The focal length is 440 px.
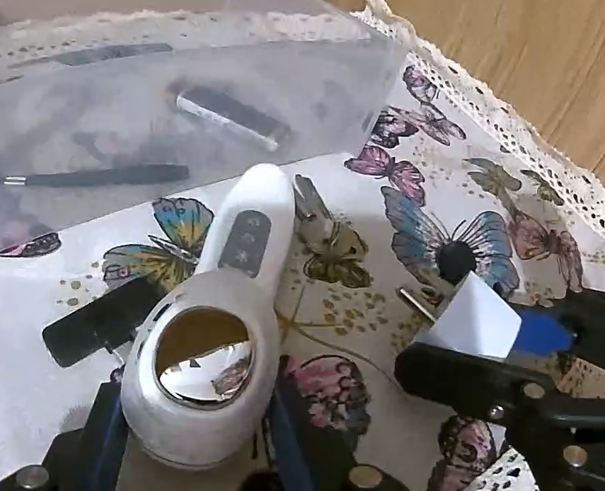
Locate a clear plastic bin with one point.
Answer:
(129, 112)

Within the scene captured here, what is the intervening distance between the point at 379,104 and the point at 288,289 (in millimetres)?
133

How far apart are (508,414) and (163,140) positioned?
15.5 cm

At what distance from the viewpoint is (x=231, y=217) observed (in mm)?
174

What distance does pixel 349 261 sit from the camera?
200mm

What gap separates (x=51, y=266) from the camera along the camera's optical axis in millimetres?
145

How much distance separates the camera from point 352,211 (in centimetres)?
22.7

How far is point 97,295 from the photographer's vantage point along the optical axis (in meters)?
0.145

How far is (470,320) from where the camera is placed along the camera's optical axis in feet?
0.455

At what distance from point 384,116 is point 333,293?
7.24 inches

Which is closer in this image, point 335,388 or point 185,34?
point 335,388

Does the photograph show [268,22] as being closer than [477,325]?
No

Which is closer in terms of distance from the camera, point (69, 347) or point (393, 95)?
point (69, 347)

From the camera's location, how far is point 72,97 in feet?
0.384

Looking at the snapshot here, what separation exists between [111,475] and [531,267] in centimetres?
25.9

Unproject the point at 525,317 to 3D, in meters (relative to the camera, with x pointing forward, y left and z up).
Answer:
(0.155, -0.090, -0.025)

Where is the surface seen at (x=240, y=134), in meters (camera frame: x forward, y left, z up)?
(0.190, 0.026, 0.050)

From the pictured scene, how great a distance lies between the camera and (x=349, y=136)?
0.834 ft
